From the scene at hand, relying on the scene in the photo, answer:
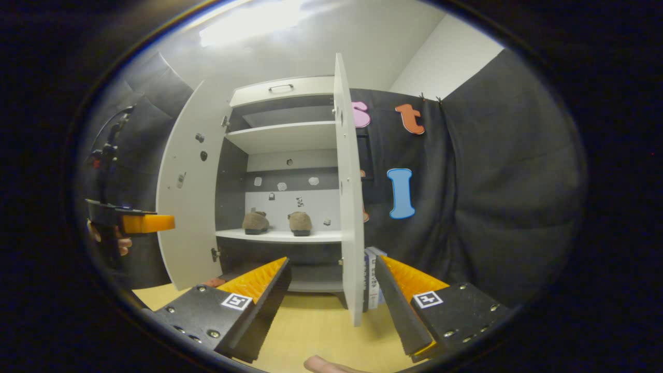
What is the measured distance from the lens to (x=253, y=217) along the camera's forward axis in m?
0.514

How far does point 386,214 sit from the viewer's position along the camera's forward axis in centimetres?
85.9

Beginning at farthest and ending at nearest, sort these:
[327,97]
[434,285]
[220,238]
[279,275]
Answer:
1. [327,97]
2. [220,238]
3. [279,275]
4. [434,285]

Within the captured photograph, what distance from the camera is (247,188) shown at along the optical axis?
30.96 inches

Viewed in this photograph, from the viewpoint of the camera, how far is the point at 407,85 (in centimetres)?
145.1

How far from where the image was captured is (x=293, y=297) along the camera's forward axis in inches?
20.97

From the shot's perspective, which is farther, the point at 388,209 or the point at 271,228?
the point at 388,209

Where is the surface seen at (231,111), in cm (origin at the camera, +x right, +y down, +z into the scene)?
(-45.3, -40.0, 55.7)

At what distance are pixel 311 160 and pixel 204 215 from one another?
56.8 centimetres

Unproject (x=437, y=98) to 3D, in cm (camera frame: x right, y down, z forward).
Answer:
(85.7, -86.6, 96.4)

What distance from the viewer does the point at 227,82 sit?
46.0 cm

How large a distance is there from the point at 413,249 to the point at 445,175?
1.809 ft

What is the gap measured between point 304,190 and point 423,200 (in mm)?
683

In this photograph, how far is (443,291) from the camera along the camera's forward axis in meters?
0.064

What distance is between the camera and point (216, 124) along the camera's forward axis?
476 mm

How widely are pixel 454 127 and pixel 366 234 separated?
1012 millimetres

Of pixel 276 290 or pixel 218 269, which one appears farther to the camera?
pixel 218 269

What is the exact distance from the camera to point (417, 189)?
2.886 feet

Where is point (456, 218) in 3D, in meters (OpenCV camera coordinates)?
(0.803, 0.202, 0.853)

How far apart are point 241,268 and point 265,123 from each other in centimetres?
81.9

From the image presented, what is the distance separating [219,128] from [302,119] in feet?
1.386

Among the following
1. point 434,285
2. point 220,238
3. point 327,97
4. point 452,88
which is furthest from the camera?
point 452,88

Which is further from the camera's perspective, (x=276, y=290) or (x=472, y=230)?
(x=472, y=230)
